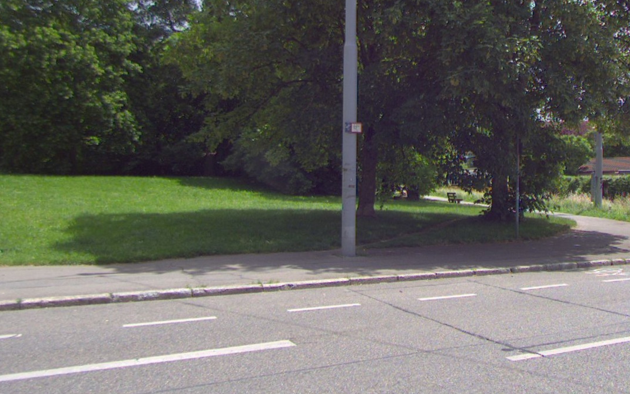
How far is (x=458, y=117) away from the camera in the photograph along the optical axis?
541 inches

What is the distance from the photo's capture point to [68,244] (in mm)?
12224

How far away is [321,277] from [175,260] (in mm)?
2910

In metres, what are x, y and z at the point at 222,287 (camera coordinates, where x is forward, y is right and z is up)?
(8.89, -1.35, -1.30)

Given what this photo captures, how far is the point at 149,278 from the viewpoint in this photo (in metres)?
9.09

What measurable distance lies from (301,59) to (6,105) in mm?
26664

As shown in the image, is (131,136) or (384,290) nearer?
(384,290)

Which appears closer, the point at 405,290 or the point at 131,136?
the point at 405,290

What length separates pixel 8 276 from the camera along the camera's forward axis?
918 cm

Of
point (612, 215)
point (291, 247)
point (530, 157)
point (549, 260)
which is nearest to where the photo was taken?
point (549, 260)

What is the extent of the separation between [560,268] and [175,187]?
23.1 metres

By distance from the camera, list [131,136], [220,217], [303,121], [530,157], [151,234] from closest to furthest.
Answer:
[151,234] → [303,121] → [220,217] → [530,157] → [131,136]

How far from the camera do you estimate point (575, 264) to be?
37.6 ft

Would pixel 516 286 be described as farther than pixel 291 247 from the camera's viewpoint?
No

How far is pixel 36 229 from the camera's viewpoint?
14353 millimetres

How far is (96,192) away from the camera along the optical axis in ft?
87.8

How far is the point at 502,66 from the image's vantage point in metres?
12.1

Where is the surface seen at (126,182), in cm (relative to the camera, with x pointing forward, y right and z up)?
(3130, -958, 75)

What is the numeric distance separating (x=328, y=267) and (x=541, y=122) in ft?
48.4

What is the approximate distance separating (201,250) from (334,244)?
10.7ft

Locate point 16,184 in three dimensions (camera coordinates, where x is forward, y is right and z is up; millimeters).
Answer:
(26926, -12832, 540)

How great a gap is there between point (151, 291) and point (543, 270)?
6868 millimetres

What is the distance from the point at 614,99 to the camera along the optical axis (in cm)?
1629
